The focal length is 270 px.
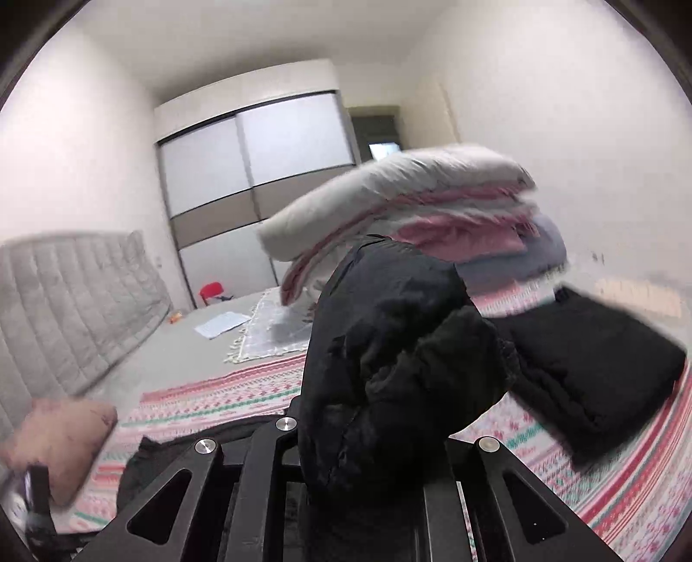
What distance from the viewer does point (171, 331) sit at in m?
1.18

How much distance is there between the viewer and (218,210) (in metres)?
2.01

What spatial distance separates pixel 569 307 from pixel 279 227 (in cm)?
71.5

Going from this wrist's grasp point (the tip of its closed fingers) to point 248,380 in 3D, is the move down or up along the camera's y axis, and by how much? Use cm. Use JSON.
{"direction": "down", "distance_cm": 15.0}

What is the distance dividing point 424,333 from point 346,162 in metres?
2.38

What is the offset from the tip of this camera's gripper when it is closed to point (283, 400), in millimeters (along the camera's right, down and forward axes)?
(-125, 156, 364)

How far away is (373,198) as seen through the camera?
2.175ft

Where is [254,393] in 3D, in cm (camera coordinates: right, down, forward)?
(-20.1, 19.8, 53.8)

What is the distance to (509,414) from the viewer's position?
1.039 ft

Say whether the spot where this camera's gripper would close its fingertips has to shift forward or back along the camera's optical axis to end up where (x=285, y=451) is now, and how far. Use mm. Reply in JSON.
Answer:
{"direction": "back", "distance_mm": 57}

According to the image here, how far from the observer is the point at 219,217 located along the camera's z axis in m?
2.02

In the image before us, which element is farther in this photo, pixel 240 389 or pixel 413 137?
pixel 413 137

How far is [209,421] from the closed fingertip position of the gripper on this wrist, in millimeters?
487

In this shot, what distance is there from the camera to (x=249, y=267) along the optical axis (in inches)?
85.73

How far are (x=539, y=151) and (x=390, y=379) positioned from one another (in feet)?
7.30

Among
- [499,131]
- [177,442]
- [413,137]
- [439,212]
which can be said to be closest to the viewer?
[177,442]

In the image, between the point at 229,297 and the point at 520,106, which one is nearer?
the point at 520,106

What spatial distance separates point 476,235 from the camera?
698mm

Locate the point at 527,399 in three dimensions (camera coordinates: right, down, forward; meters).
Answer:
(0.263, 0.140, 0.304)

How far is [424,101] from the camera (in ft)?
7.42

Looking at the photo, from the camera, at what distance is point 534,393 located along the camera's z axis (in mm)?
291

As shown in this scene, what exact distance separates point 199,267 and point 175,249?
0.29 meters

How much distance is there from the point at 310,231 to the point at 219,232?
173.6 cm

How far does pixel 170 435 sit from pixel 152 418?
12.3 centimetres

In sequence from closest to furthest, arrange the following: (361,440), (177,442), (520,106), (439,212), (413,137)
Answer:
(361,440) < (177,442) < (439,212) < (520,106) < (413,137)

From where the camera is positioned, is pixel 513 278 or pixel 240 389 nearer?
pixel 240 389

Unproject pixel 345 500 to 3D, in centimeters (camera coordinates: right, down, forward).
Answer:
(0.0, 5.5, 6.0)
